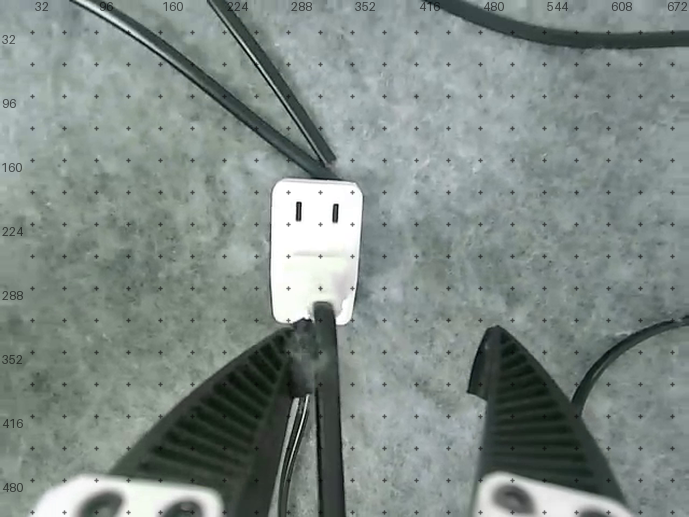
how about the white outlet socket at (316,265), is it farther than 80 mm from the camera yes
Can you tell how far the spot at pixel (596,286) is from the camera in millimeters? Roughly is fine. approx. 190 mm
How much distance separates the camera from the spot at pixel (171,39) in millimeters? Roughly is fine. approx. 170 mm
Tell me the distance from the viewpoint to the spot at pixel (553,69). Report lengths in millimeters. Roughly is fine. approx. 178 mm
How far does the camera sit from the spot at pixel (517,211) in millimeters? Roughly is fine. approx. 184 mm
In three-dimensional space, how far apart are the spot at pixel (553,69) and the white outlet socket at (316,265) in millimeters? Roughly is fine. approx. 112 mm
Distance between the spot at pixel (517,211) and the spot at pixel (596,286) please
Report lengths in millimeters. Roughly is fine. approx. 44 mm
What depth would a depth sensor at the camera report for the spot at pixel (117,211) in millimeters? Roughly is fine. approx. 176 mm
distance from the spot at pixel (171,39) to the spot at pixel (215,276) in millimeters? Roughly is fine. approx. 85 mm
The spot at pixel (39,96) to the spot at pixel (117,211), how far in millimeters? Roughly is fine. approx. 47 mm
